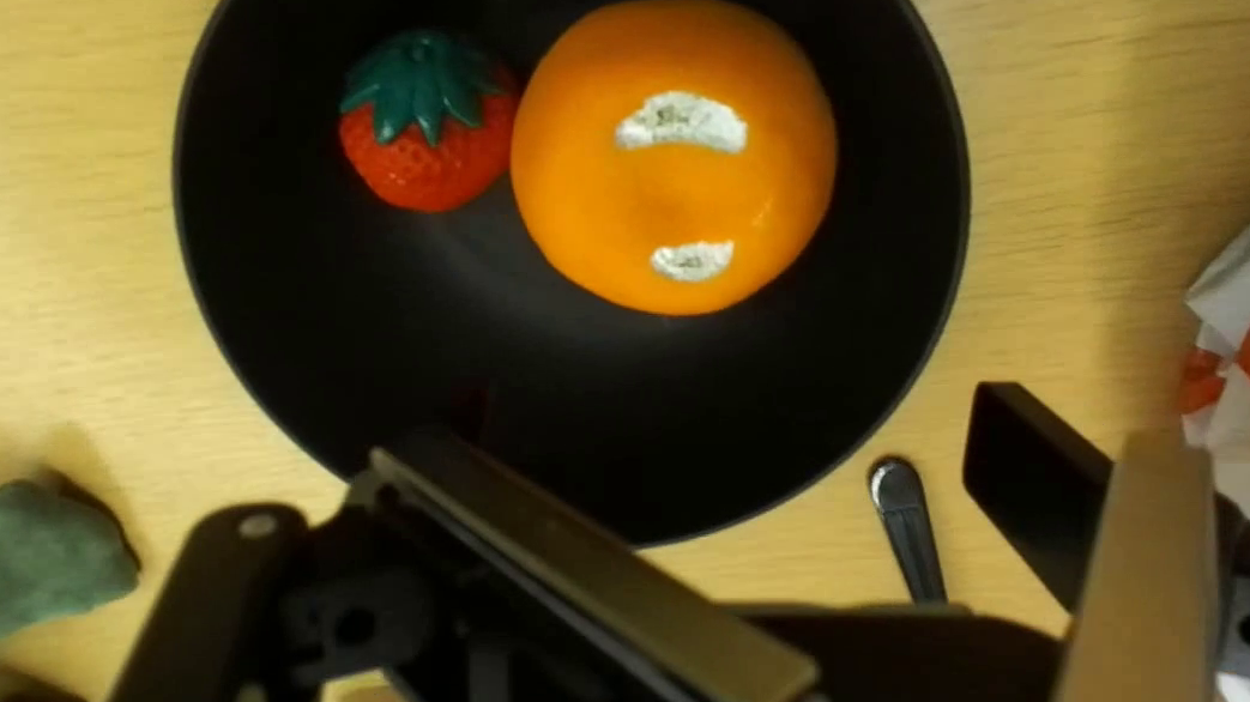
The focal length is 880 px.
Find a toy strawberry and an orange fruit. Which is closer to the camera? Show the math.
Toy strawberry: at (429, 103), depth: about 20.8 cm
Orange fruit: at (675, 133), depth: about 18.0 cm
Compare the depths: 18.0 < 20.8
Closer: orange fruit
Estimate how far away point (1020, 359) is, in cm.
27.4
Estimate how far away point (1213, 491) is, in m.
0.11
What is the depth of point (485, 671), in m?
0.10
